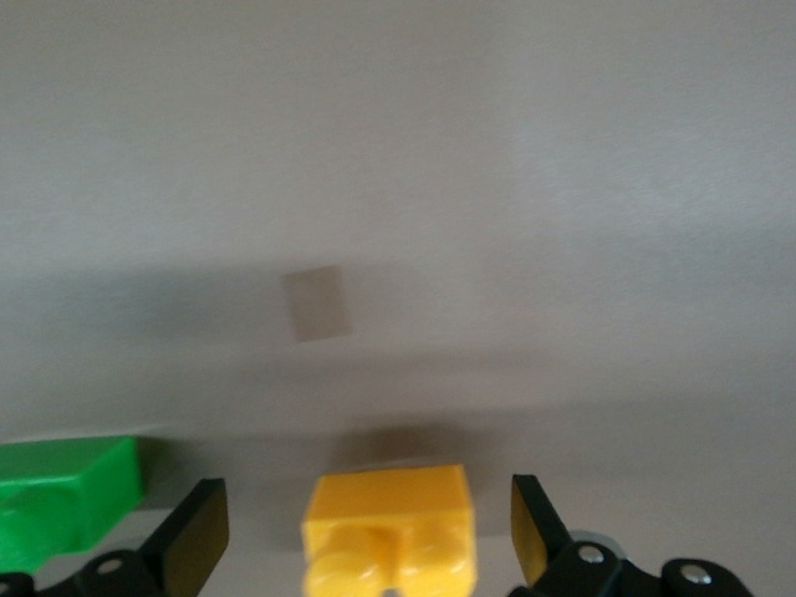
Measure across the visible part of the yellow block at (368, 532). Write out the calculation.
True size ≈ 6.3 cm
Endpoints: (302, 534), (474, 530)
Size in pixels = √((474 - 302)² + (534 - 530)²) = 172 px
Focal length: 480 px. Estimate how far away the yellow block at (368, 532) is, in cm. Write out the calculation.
Depth = focal length · true size / size in pixels = 480 · 6.3 / 172 = 17.6 cm
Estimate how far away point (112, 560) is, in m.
0.103
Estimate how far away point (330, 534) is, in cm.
17.5
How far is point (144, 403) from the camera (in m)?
0.207
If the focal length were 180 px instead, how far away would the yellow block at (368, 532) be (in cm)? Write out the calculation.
Depth = focal length · true size / size in pixels = 180 · 6.3 / 172 = 6.6 cm
